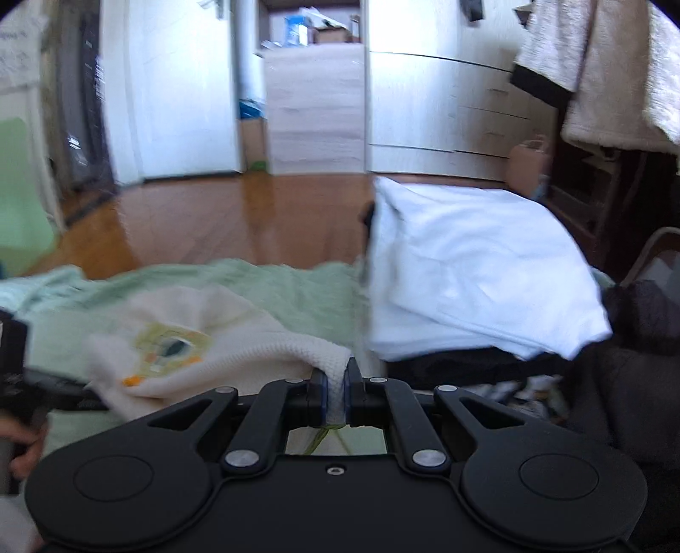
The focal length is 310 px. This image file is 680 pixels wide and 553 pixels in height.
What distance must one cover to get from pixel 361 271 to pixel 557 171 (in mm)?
882

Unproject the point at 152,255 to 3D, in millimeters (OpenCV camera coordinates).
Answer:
(-490, -102, 748)

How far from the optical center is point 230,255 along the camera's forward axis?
2.381 ft

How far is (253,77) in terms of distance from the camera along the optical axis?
1.310 metres

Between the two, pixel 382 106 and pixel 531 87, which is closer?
pixel 531 87

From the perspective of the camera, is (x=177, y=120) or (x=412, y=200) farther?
(x=177, y=120)

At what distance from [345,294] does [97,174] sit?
2546 mm

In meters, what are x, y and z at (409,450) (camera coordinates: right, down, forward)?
(0.015, 0.032, 0.058)

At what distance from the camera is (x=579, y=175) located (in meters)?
0.822

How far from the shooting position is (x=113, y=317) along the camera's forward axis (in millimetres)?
473

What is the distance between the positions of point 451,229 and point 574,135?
0.411 m

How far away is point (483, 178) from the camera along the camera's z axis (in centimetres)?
134.5

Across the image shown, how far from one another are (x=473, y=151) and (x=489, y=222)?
46.92 inches

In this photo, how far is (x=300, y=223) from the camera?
87.8 centimetres

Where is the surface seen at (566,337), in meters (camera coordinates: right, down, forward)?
(0.226, 0.042, 0.245)

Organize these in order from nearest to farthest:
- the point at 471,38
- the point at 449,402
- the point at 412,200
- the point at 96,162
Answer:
1. the point at 449,402
2. the point at 412,200
3. the point at 471,38
4. the point at 96,162

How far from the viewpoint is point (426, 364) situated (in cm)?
29.7

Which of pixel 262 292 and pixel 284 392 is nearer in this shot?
pixel 284 392

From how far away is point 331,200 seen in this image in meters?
1.035

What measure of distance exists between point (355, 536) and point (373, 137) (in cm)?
147.0

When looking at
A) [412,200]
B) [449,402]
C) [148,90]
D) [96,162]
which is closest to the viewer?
[449,402]

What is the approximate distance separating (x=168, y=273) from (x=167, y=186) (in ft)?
3.627

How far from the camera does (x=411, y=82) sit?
1.138 m
